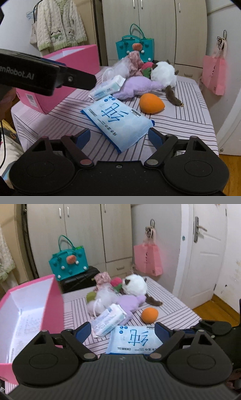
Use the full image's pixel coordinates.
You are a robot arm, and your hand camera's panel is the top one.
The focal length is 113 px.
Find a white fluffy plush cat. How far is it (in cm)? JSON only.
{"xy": [164, 74], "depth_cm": 25.4}
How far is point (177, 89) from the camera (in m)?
0.288
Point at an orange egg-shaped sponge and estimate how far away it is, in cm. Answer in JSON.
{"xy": [151, 102], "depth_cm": 20.1}
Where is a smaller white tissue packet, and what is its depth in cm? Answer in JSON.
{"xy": [107, 87], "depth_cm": 23.1}
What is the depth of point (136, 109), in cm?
22.9
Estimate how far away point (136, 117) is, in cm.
18.7
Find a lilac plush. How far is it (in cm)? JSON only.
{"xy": [139, 86], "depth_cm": 24.1}
